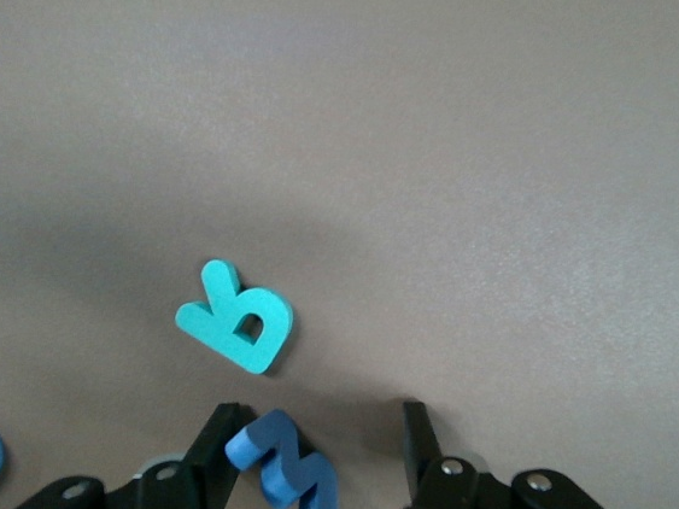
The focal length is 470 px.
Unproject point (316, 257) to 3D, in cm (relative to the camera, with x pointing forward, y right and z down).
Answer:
(15.8, -0.8, 0.1)

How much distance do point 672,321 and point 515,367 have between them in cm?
5.5

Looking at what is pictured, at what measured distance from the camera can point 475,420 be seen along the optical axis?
0.154 meters

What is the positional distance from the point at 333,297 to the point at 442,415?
0.176 feet

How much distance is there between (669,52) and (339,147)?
0.116m

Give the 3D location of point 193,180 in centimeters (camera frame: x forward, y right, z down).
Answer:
(16.1, -5.0, -2.5)

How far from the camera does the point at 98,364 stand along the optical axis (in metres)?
0.162

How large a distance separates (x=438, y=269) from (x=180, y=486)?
0.098 metres

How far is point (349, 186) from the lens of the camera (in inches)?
6.22

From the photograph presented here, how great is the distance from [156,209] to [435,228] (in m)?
0.096

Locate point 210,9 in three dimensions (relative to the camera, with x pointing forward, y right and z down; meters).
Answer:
(0.161, -0.045, -0.085)

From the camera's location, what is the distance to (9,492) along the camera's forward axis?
6.44 inches

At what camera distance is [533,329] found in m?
0.154

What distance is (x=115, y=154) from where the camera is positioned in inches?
6.41

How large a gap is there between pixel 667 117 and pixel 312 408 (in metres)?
0.154

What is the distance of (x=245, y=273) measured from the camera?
0.524 ft

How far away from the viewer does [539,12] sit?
0.155 metres

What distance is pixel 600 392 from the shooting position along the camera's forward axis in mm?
152
